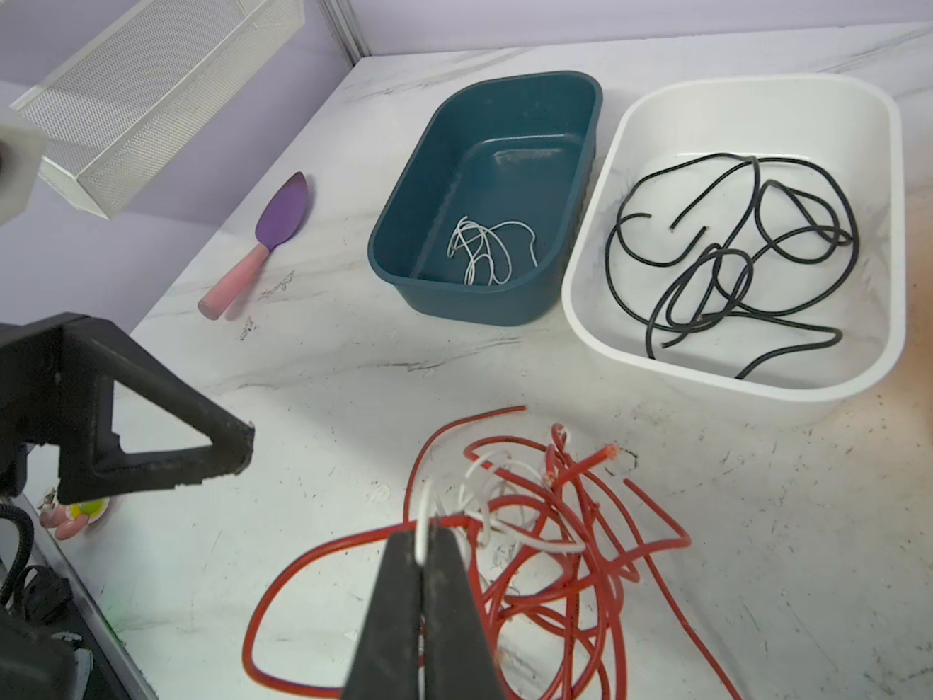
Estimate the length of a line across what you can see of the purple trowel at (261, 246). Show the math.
Actual size ≈ 19.6 cm
Opposite edges: (212, 318), (307, 182)
Size in the image = √((307 − 212)² + (318 − 182)²) = 166 px
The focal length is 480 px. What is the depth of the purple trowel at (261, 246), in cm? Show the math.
Depth = focal length × actual size ÷ size in the image = 480 × 19.6 ÷ 166 = 56.7 cm
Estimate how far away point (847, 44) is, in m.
0.425
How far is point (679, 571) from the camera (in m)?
0.257
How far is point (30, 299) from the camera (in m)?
0.541
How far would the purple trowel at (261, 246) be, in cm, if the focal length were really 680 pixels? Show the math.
Depth = focal length × actual size ÷ size in the image = 680 × 19.6 ÷ 166 = 80.3 cm
